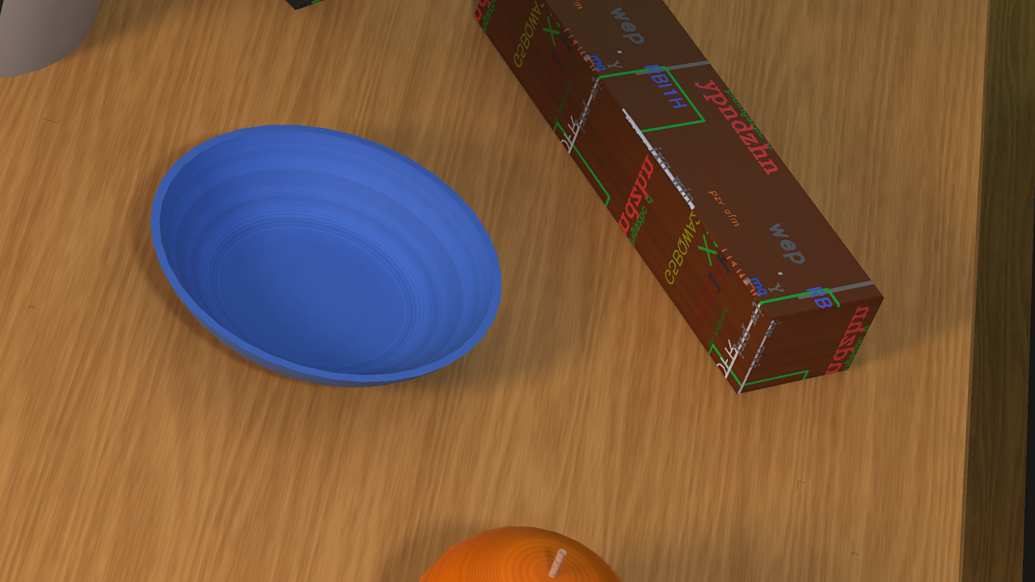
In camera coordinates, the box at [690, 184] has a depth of 47 in.
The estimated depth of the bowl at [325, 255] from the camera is 46 in.
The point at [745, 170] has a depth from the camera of 48 in.
